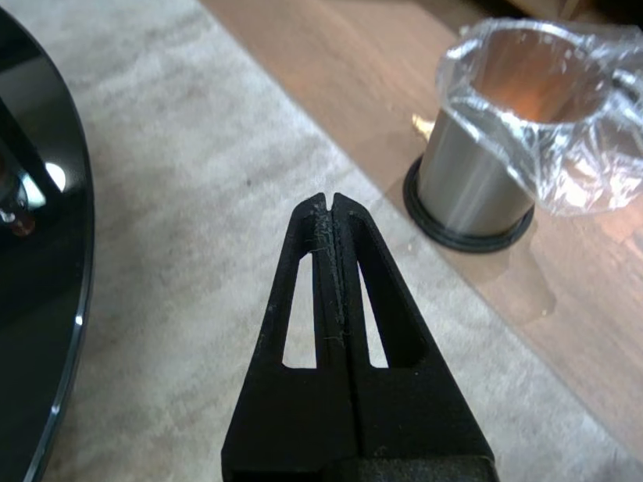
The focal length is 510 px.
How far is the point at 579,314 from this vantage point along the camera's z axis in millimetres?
861

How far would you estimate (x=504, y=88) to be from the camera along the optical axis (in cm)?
84.5

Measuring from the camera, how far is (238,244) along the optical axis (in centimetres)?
89.0

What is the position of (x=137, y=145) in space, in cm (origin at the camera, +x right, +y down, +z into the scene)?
(-36.9, -19.0, 99.0)

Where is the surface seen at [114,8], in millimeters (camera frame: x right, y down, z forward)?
(-502, -563, 1192)

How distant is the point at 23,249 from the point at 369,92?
0.87 metres

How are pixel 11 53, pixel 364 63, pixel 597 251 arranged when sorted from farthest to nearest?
1. pixel 364 63
2. pixel 597 251
3. pixel 11 53

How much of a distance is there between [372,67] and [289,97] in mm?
207

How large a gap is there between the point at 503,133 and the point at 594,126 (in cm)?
11.1

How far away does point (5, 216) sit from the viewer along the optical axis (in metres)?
0.38

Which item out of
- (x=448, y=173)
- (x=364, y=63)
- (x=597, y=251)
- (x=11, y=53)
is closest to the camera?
(x=11, y=53)

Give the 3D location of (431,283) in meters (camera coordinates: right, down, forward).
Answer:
(0.185, 0.072, 0.874)

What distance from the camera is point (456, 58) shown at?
67.6cm

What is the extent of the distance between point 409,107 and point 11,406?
0.95m

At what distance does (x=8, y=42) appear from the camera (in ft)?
1.58

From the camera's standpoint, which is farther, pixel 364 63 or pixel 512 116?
pixel 364 63

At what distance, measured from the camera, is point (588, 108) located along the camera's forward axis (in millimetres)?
695

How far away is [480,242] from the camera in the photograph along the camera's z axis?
0.89 meters

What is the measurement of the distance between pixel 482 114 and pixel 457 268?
32.2 cm

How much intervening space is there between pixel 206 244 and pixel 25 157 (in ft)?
1.58

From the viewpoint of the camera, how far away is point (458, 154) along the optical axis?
30.55 inches

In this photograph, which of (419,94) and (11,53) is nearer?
(11,53)

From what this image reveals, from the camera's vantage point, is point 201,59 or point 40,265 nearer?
point 40,265
